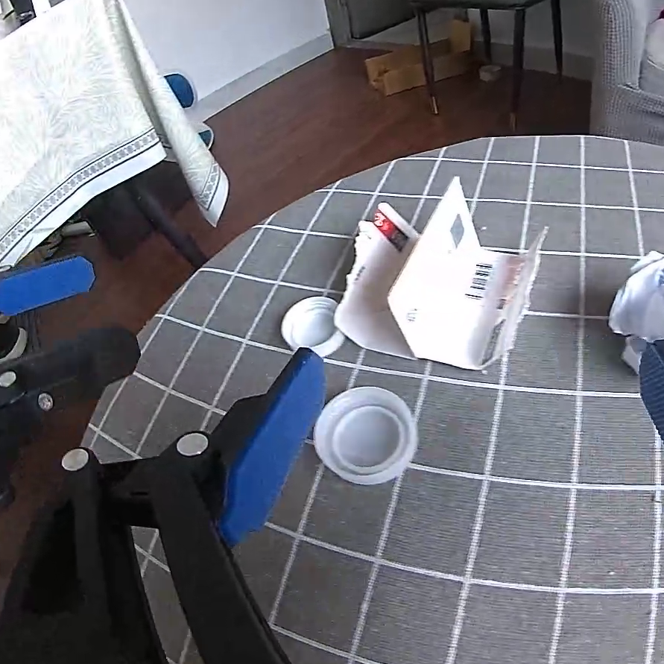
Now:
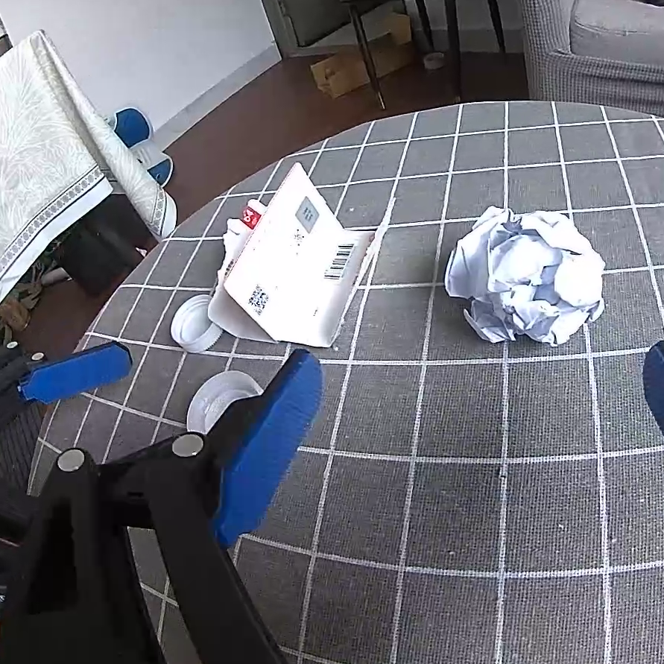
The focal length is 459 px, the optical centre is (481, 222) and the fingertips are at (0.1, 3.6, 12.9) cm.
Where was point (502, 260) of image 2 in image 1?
out of view
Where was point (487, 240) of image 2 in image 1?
[652, 283]
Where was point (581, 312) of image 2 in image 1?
out of view
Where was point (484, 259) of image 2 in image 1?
[654, 301]
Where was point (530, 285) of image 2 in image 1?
out of view
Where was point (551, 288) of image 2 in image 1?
out of view
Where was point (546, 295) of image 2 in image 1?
out of view
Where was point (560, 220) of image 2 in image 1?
out of view
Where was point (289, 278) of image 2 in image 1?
[436, 294]
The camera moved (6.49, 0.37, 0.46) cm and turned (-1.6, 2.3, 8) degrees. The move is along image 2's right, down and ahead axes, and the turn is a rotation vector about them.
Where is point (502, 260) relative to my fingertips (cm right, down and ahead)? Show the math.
Match in image 1: out of view, so can't triangulate
Depth ~ 15.9 cm
Right of the camera = (x - centre x) * depth / focal length = (502 - 481) * 15.9 / 459 = 0.7 cm
Down from the camera = (y - centre y) * depth / focal length = (260 - 222) * 15.9 / 459 = 1.3 cm
From the fingertips = (right, down, depth) - fingertips = (0.7, 1.3, 15.9) - (0.1, 3.6, 12.9) = (0.6, -2.3, 3.0) cm
Is that point where the fingertips would close? no
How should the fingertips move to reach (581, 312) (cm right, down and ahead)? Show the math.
Match in image 1: out of view, so can't triangulate
Depth ~ 16.1 cm
Right of the camera ~ 3.6 cm
Down from the camera ~ 3.3 cm
From the fingertips = (right, down, depth) - fingertips = (3.6, 3.3, 16.1) - (0.1, 3.6, 12.9) = (3.5, -0.3, 3.2) cm
Is that point where the fingertips would close? no
